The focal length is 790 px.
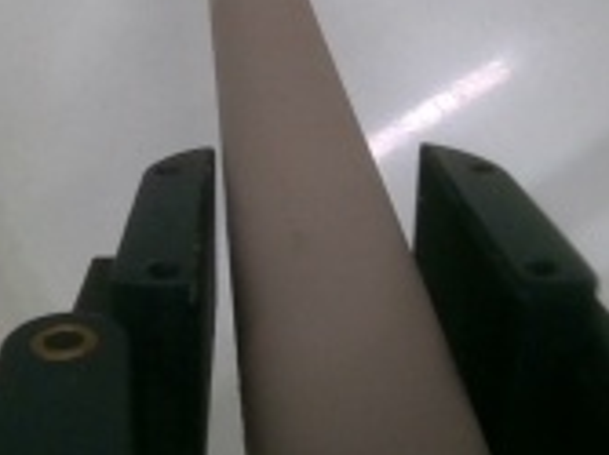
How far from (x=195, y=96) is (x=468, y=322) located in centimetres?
11.2

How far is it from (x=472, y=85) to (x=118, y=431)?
0.495ft

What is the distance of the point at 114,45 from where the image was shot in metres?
0.183

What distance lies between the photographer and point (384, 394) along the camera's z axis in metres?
0.074

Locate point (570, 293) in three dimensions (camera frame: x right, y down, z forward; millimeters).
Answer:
(24, 6, 76)

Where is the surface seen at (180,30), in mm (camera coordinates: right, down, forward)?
(-30, -47, 186)

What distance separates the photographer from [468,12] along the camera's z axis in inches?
7.80

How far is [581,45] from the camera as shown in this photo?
0.199m

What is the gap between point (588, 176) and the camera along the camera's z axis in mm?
189

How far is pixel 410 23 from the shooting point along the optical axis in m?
0.195

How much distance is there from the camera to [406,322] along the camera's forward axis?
0.082m

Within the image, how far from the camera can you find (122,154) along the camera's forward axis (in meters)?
0.175

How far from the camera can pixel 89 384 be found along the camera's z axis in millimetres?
65

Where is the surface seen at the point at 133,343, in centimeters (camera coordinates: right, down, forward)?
(-1.6, 1.1, 7.5)
